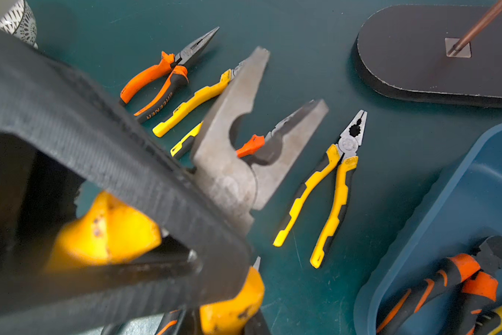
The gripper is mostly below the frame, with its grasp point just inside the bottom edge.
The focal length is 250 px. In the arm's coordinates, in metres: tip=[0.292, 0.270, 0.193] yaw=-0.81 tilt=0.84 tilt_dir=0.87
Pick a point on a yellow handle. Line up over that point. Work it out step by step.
Yellow handle: at (223, 322)
Where the gripper would land: (229, 322)
Error right in the image ≈ 0.000 m
Error up in the image ≈ 0.003 m
Image right, in the arm's axes = (cos(yaw), sin(yaw)) = (cos(-0.81), sin(-0.81)) = (0.689, -0.724)
Image up, in the arm's axes = (-sin(yaw), cos(yaw)) = (0.724, 0.689)
Move = error right * image right + error up * image up = 0.000 * (0.689, -0.724) + 0.003 * (0.724, 0.689) = (0.002, 0.002) m
New position = tip + move = (0.292, 0.270) + (0.002, 0.002) = (0.294, 0.272) m
Distance to move = sqrt(0.002^2 + 0.002^2) = 0.003 m
Already lined up (within 0.02 m)? 0.003 < 0.02, so yes
